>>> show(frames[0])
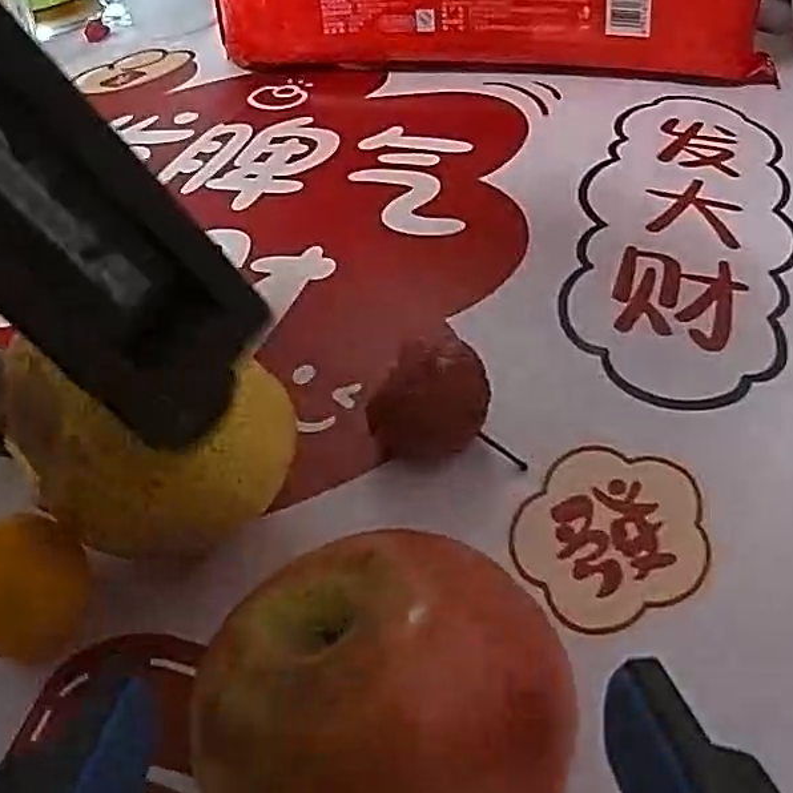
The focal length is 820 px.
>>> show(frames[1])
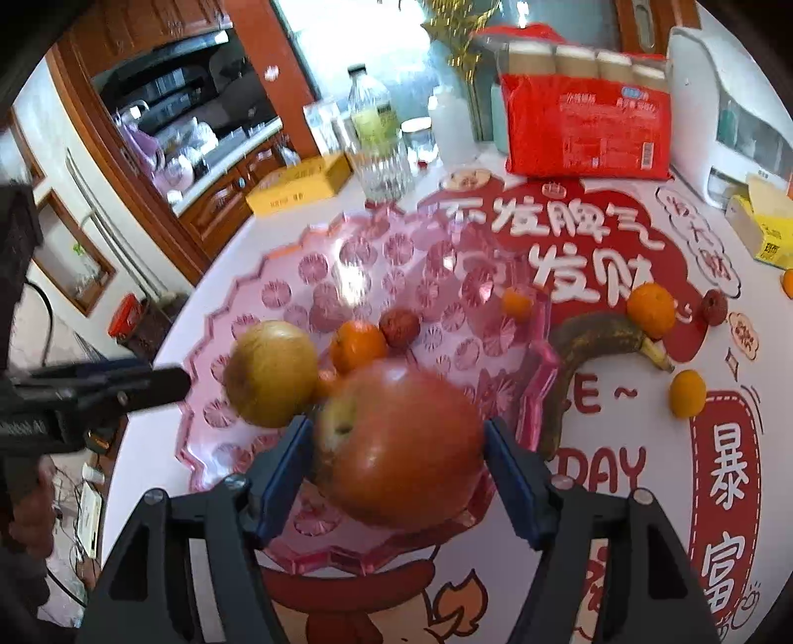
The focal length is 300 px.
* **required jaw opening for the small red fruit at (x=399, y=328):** 31 mm
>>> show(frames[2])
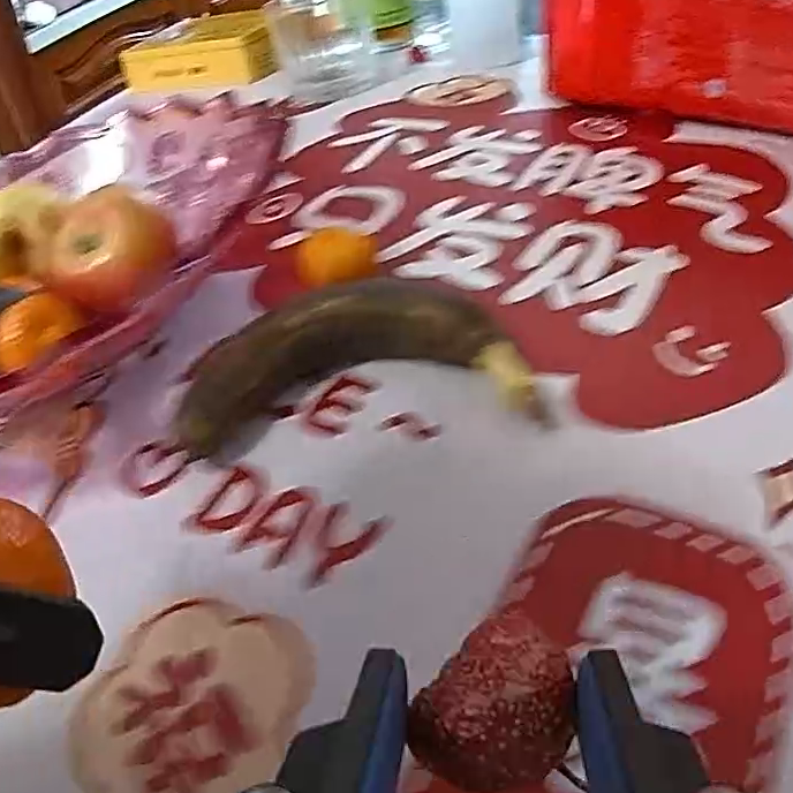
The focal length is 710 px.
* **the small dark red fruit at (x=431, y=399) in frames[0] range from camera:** 200 mm
